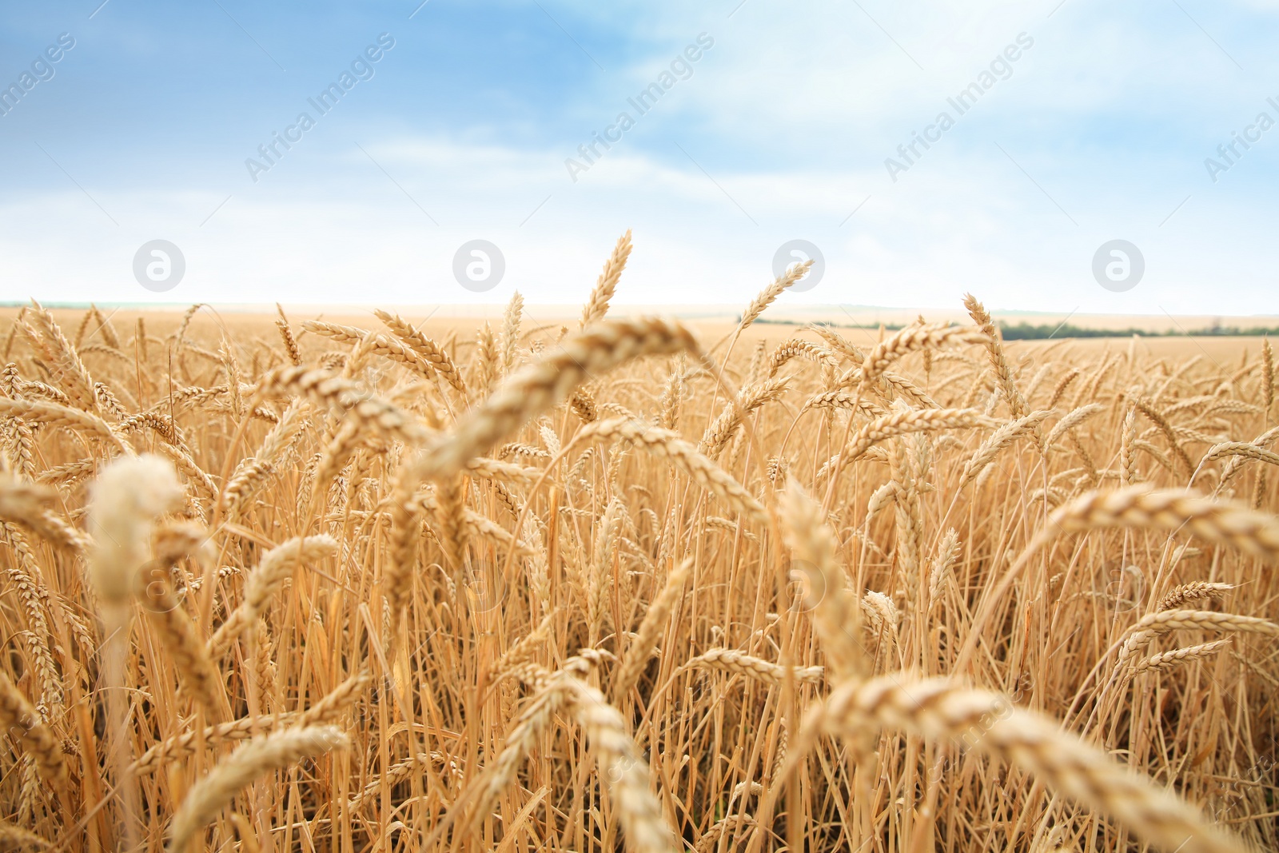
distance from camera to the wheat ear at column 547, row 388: 7.2 in
